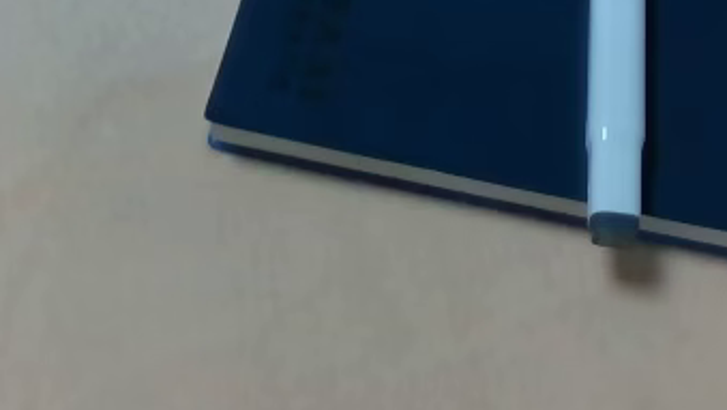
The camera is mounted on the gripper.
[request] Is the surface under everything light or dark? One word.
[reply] Light
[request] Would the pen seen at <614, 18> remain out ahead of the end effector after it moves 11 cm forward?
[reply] Yes
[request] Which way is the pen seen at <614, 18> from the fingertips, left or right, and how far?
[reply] 8.8 cm right
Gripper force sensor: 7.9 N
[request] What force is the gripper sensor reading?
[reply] The gripper force sensor reads 7.9 N.
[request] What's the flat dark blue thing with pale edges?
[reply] It looks like a dark blue notebook or book.
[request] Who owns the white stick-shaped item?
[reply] Can't tell from the photo.
